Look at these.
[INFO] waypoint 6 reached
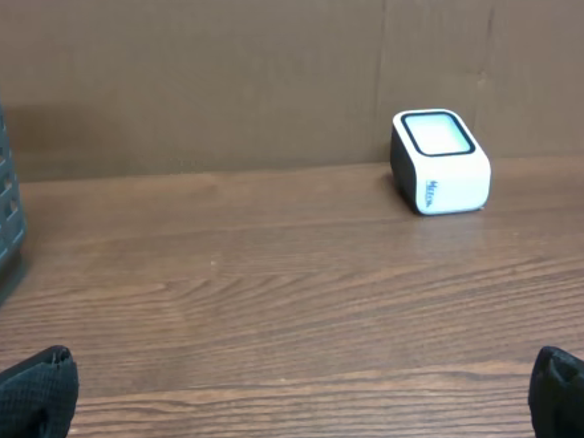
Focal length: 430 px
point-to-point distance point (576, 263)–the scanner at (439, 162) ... 0.166m
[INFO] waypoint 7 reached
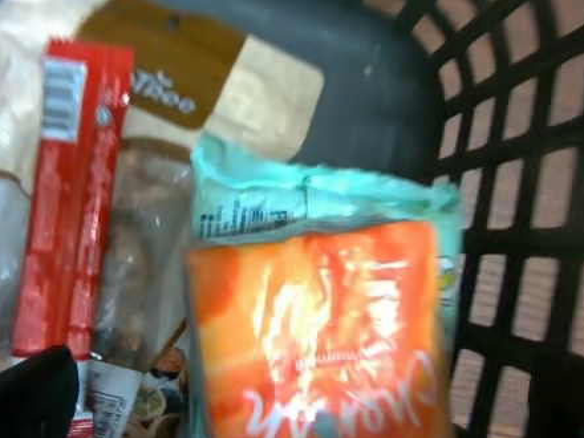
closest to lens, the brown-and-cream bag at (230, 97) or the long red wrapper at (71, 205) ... The long red wrapper
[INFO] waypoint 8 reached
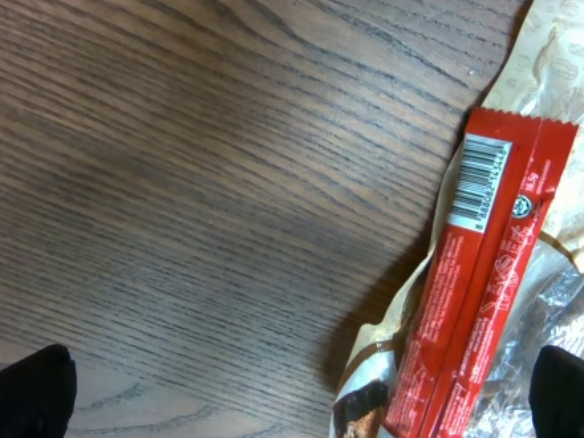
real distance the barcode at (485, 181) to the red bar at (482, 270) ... 0.031m
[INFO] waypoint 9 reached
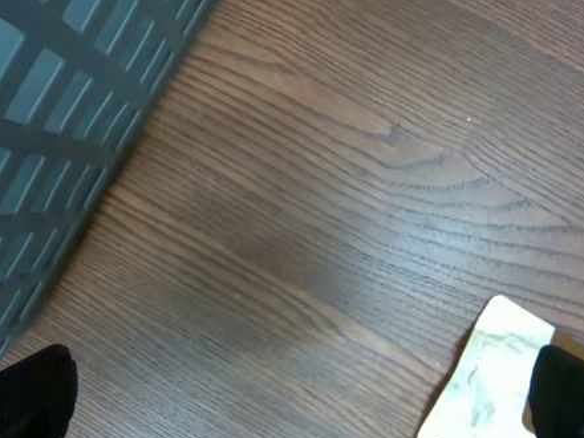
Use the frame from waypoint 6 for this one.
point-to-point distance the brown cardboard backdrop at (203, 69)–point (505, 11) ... 0.399m
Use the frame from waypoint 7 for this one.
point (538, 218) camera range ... 0.143m
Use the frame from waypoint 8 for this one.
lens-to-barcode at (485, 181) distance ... 0.147m
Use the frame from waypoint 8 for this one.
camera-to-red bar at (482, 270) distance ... 0.147m
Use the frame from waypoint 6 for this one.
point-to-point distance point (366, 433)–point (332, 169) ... 0.406m
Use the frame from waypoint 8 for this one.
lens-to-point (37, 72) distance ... 0.147m
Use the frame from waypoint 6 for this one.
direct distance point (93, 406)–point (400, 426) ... 0.201m
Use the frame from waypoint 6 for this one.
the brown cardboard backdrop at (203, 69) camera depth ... 0.568m
